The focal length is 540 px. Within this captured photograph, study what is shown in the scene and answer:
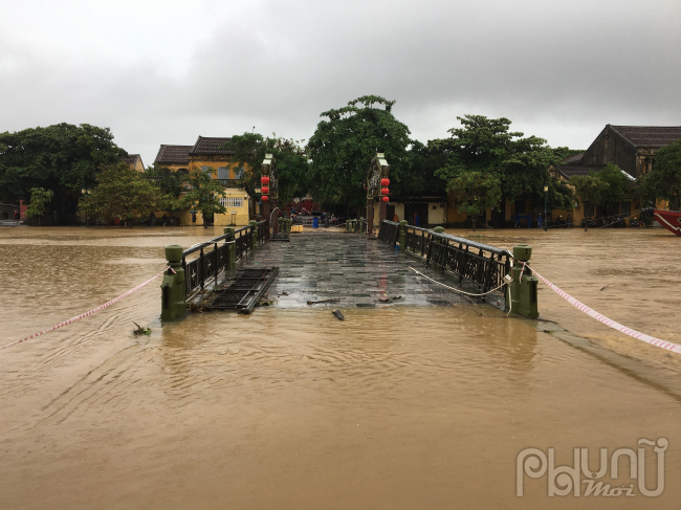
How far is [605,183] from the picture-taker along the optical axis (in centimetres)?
4031

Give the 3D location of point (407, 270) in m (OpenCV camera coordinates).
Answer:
(1.56, 0.37, 12.76)

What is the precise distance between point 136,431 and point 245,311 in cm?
410

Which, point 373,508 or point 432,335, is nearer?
point 373,508

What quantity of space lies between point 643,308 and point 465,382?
5.70m

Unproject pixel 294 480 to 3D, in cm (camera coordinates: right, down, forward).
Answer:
(-27, 134, 323)

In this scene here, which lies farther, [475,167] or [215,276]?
[475,167]

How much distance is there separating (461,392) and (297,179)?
35.2m

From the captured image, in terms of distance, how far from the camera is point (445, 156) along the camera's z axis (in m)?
40.8

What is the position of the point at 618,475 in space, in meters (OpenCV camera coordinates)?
(1.69, 1.34, 3.30)

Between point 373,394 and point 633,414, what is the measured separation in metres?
2.02

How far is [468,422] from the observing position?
13.2 ft

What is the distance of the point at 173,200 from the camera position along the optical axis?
42.1m

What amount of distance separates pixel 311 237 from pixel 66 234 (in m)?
15.3

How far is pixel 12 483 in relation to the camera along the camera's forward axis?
3209 millimetres

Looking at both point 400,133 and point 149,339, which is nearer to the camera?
point 149,339

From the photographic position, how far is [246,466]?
11.1 feet

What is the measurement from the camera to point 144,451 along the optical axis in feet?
11.8

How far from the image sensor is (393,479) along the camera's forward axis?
10.6 feet

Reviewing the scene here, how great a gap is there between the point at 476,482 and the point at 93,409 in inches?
118

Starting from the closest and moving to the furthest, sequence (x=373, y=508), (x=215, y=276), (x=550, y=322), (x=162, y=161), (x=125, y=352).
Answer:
1. (x=373, y=508)
2. (x=125, y=352)
3. (x=550, y=322)
4. (x=215, y=276)
5. (x=162, y=161)

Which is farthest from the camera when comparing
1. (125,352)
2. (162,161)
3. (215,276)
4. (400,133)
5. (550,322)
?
(162,161)

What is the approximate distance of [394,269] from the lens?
12938mm
